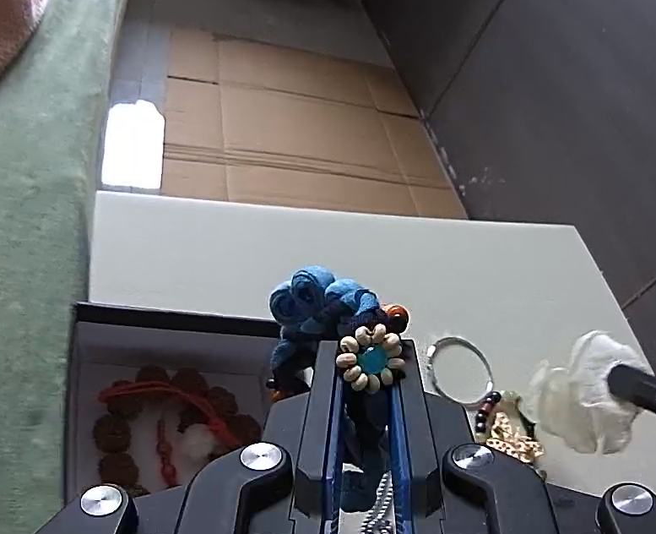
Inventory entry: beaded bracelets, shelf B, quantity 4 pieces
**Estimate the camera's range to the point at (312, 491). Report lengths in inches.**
about 3.0 inches

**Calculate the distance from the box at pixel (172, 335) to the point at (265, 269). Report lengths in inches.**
about 4.3 inches

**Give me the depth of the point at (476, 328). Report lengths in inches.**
about 14.4 inches

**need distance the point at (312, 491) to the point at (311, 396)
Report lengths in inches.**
about 1.0 inches

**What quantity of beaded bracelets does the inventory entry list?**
The entry lists 4 pieces.

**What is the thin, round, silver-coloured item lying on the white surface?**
It looks like a bangle or ring-shaped bracelet.

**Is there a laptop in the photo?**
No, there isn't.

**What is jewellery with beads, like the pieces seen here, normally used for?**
Wearing as decoration

